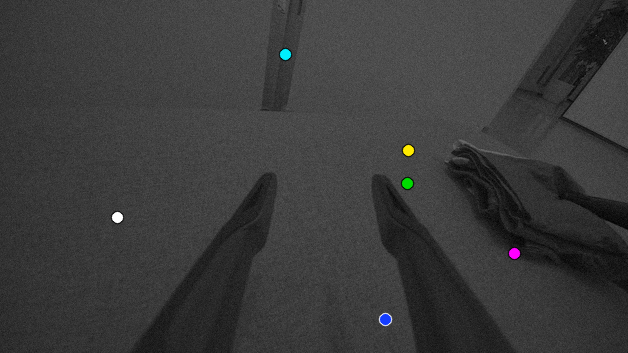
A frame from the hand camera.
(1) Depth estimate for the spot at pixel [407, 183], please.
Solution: Roughly 10.0 in.
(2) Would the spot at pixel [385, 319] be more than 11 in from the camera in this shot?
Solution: No.
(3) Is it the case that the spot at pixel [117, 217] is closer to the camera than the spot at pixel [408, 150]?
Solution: Yes.
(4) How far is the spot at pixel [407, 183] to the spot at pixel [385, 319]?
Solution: Around 5.9 in.
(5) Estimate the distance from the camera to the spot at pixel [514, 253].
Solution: Depth: 8.2 in.
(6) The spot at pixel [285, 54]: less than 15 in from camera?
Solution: No.
